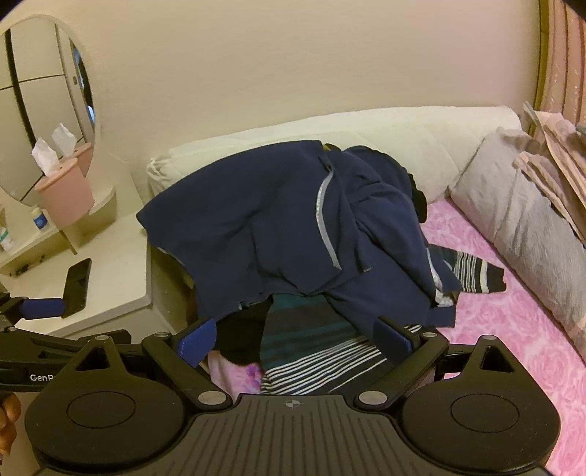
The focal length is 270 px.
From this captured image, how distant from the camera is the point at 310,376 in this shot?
15.03 inches

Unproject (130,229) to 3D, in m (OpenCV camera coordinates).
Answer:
(-0.382, -0.054, 0.547)

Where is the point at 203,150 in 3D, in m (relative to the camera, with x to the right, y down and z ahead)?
(-0.188, -0.211, 0.512)

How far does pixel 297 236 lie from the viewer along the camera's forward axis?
444 mm

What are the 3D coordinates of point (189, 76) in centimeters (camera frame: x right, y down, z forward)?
(-22.5, -37.6, 46.1)

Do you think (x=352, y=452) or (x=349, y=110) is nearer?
(x=352, y=452)

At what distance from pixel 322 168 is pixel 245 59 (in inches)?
12.32

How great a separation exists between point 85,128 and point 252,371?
1.998 feet

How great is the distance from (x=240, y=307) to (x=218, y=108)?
0.431 metres

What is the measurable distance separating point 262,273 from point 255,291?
0.031m

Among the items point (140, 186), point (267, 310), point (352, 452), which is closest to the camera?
point (352, 452)

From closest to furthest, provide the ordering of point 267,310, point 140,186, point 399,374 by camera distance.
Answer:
1. point 399,374
2. point 267,310
3. point 140,186

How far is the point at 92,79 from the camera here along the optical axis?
13.95 inches

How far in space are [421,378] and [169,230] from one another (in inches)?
18.61

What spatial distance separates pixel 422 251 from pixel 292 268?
0.225m

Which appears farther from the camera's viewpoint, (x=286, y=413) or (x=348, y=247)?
(x=348, y=247)

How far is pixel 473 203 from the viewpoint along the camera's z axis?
28.66 inches

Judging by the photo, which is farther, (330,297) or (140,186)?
(140,186)

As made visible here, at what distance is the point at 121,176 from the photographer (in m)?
0.525

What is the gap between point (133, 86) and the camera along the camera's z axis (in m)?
0.417

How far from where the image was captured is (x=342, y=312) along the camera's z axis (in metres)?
0.423

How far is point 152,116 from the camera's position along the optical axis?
480 mm

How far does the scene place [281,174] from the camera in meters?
0.463
